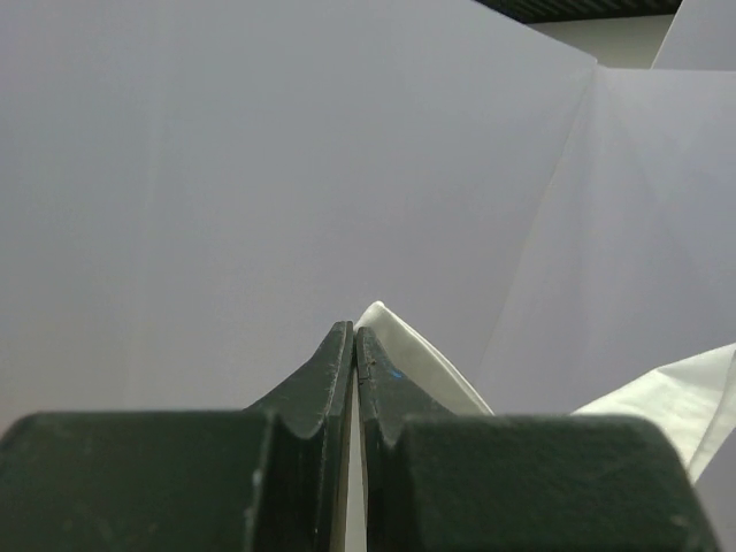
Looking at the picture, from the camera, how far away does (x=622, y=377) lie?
2.841 ft

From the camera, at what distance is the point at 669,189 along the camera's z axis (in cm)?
81.3

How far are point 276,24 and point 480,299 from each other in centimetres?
73.2

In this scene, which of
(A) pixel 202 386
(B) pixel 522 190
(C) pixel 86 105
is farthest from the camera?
(B) pixel 522 190

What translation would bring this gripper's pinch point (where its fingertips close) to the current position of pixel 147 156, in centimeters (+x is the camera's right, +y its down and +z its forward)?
(-30.6, -19.7, 50.3)

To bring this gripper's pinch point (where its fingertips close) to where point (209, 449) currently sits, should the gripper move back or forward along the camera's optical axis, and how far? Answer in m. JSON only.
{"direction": "back", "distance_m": 0.118}

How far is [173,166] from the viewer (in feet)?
2.206

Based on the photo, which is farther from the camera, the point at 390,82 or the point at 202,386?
the point at 202,386

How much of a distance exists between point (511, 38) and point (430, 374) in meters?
0.880

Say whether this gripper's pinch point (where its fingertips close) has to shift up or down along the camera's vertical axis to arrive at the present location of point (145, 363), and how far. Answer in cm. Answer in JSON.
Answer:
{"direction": "down", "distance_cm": 12.6}

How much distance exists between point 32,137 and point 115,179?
10.7 centimetres

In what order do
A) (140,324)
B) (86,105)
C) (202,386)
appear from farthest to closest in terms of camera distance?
(202,386), (140,324), (86,105)

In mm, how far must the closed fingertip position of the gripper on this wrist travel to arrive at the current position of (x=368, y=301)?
791

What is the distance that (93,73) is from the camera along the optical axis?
23.02 inches

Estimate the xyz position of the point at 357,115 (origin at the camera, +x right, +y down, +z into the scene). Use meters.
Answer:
(-0.003, -0.282, 0.773)

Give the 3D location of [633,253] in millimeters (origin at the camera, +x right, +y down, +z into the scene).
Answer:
(529, -51, 863)

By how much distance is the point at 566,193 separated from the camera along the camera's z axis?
0.995 m

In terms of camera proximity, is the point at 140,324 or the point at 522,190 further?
the point at 522,190

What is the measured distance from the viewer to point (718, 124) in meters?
0.755

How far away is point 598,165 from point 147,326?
3.048 feet

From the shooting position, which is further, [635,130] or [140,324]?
[635,130]

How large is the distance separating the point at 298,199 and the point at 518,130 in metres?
0.500

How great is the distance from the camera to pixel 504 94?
0.895 meters

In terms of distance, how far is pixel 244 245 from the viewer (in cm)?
77.1

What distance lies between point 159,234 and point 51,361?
0.861 feet

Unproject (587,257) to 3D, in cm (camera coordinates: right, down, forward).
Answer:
(48.1, -4.9, 94.6)

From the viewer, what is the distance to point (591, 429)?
0.033 meters
